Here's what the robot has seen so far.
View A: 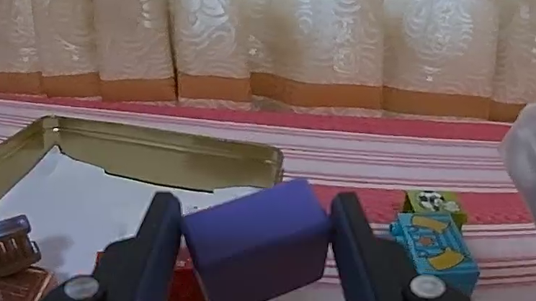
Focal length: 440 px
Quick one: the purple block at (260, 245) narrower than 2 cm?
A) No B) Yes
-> A
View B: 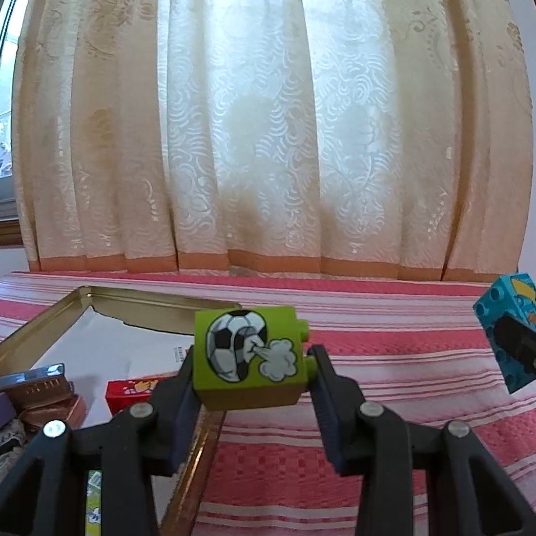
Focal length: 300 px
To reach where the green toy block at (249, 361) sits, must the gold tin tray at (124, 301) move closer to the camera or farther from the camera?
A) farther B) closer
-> B
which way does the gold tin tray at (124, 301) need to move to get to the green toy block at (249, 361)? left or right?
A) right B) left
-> A
